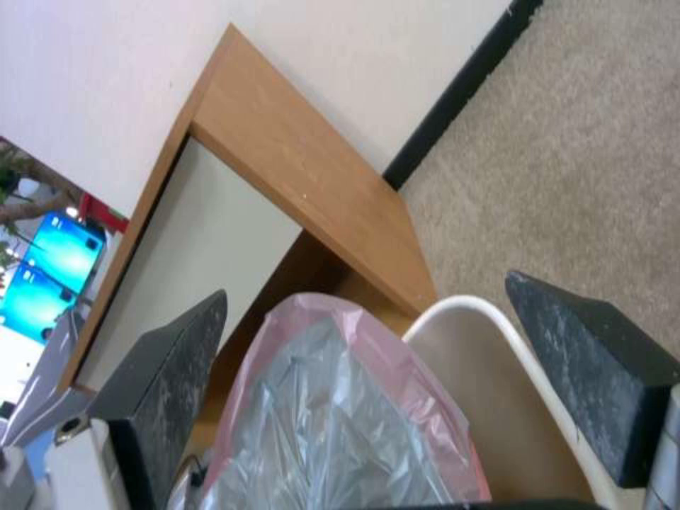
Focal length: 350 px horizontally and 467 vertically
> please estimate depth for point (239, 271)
450 mm.
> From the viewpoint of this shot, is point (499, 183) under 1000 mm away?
Yes.
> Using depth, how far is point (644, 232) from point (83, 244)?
6748 mm.
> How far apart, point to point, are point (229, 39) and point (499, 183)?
482 mm.
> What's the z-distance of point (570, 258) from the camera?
462 mm.
